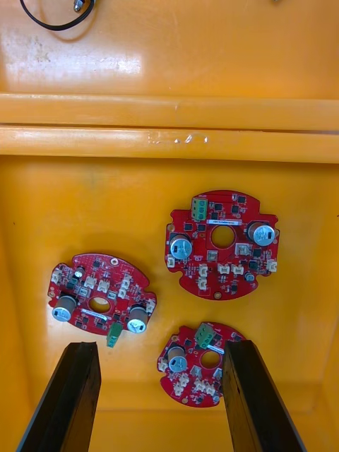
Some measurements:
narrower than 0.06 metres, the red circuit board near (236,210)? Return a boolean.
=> false
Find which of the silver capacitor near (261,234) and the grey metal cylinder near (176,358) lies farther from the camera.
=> grey metal cylinder
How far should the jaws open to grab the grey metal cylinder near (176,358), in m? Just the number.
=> 0.016
